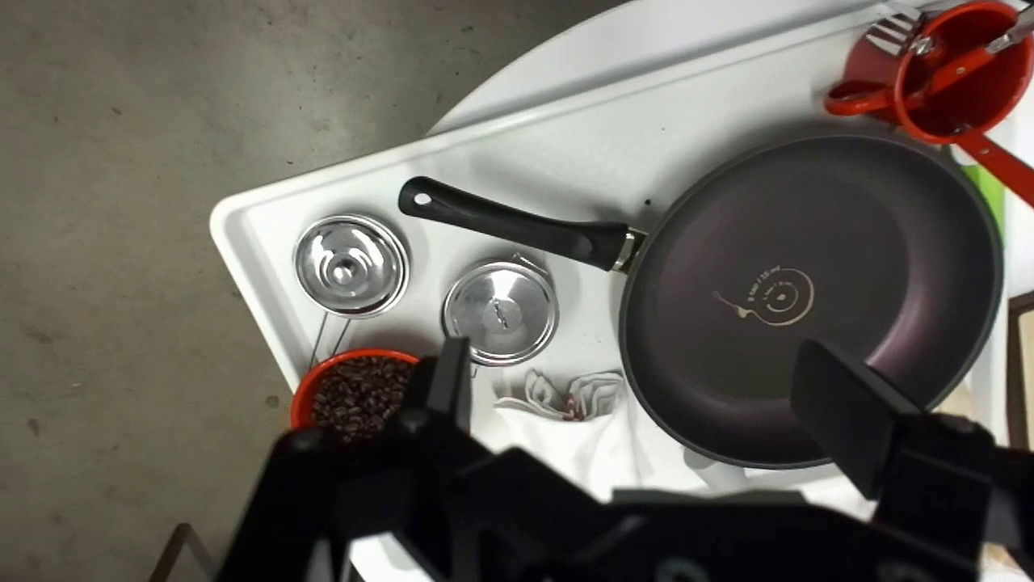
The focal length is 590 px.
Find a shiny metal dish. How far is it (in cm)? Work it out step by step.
Pixel: (350, 253)
Edges: (305, 233), (399, 298)
Span in pixels = √((399 − 305)² + (298 − 233)²) = 114 px
True span ≈ 9.6 cm
Distance = focal length × true span ÷ span in pixels = 590 × 9.6 ÷ 114 = 49.7 cm
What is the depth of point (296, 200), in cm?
50.6
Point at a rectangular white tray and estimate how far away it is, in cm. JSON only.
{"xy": [611, 148], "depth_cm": 49.7}
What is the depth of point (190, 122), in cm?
123.6
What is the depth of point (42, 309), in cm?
141.6
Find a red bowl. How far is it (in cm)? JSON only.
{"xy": [313, 377], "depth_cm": 52.5}
